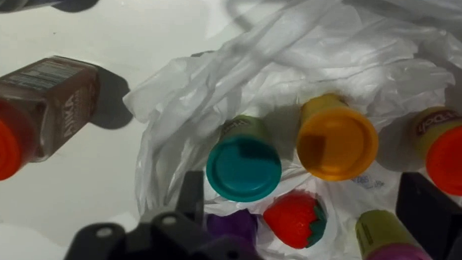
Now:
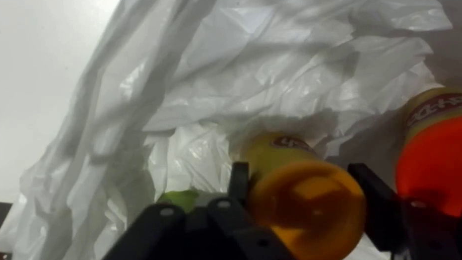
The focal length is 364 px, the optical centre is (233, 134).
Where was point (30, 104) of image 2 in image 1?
[181, 10]
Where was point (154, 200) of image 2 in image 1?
[236, 112]
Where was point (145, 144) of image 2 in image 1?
[262, 69]
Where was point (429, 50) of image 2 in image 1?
[453, 82]
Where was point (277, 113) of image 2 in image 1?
[348, 84]
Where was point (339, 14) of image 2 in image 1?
[417, 39]
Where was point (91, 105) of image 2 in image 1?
[271, 30]
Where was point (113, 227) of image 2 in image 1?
[217, 116]
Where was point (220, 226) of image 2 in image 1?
on the gripper
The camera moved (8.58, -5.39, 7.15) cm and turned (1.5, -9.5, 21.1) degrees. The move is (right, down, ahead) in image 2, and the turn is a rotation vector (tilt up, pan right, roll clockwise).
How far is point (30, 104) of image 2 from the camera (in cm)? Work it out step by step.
In image 1: (181, 10)
Lens distortion: small
With the camera's turn undone = (181, 10) rotated by (-1.5, 9.5, -21.1) degrees = (202, 38)
Parallax in x = 202 - 30 = 172 px
Pixels from centre = 202 - 233 = -31 px
Depth = (focal length × move right - pixels from centre × move ahead) / parallax = (364 × 8.58 - (-31) × 7.15) / 172 = (3123.12 - (-221.65)) / 172 = 3344.77 / 172 = 19.4 cm
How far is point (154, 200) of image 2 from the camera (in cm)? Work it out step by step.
In image 1: (236, 112)
Lens distortion: small
With the camera's turn undone = (236, 112) rotated by (-1.5, 9.5, -21.1) degrees = (289, 110)
Parallax in x = 289 - 154 = 135 px
Pixels from centre = 289 - 233 = 56 px
Depth = (focal length × move right - pixels from centre × move ahead) / parallax = (364 × 8.58 - 56 × 7.15) / 135 = (3123.12 - 400.4) / 135 = 2722.72 / 135 = 20.2 cm
